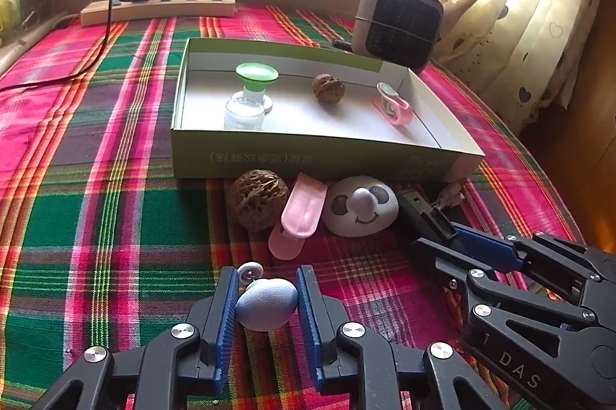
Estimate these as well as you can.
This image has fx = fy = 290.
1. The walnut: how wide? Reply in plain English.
Something like 2.9 centimeters.
